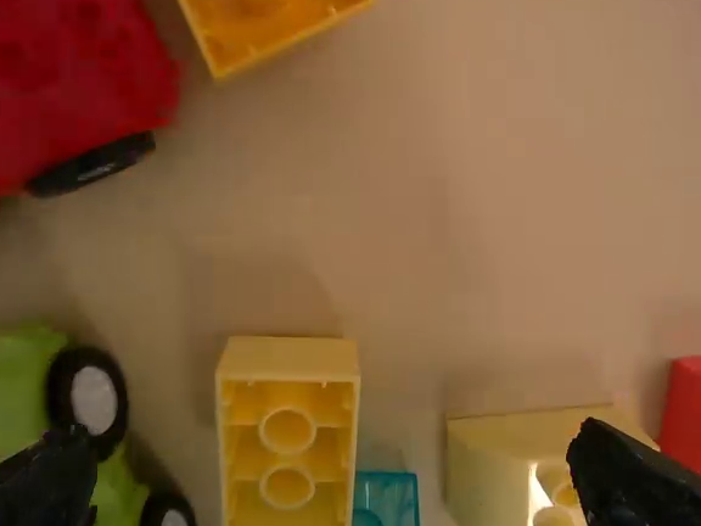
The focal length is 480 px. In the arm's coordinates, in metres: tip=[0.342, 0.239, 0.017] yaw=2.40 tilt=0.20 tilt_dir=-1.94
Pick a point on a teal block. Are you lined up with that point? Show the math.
Teal block: pixel (391, 518)
Going straight down, the gripper lands at: (329, 406)
Offset right in the picture ≈ 0.017 m
Offset up in the picture ≈ -0.040 m
Picture right, in the arm's axes = (cos(yaw), sin(yaw)) = (cos(2.40), sin(2.40)) = (-0.737, 0.675)
Picture up, in the arm's axes = (-sin(yaw), cos(yaw)) = (-0.675, -0.737)
Move = offset right × picture right + offset up × picture up = 0.017 × (-0.737, 0.675) + (-0.040) × (-0.675, -0.737) = (0.014, 0.041) m
Goal = tip + move = (0.342, 0.239) + (0.014, 0.041) = (0.356, 0.280) m
Distance to move = √(0.014² + 0.041²) = 0.043 m
Lined up (within 0.02 m)? 0.043 ≥ 0.02, so no
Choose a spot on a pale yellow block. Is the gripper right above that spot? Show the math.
Pale yellow block: pixel (519, 481)
Going straight down, the gripper lands at: (329, 406)
Offset right in the picture ≈ 0.049 m
Offset up in the picture ≈ -0.026 m
Picture right, in the arm's axes = (cos(yaw), sin(yaw)) = (cos(2.40), sin(2.40)) = (-0.737, 0.675)
Picture up, in the arm's axes = (-sin(yaw), cos(yaw)) = (-0.675, -0.737)
Move = offset right × picture right + offset up × picture up = 0.049 × (-0.737, 0.675) + (-0.026) × (-0.675, -0.737) = (-0.019, 0.052) m
Goal = tip + move = (0.342, 0.239) + (-0.019, 0.052) = (0.323, 0.291) m
Distance to move = √((-0.019)² + 0.052²) = 0.055 m
Lined up (within 0.02 m)? 0.055 ≥ 0.02, so no
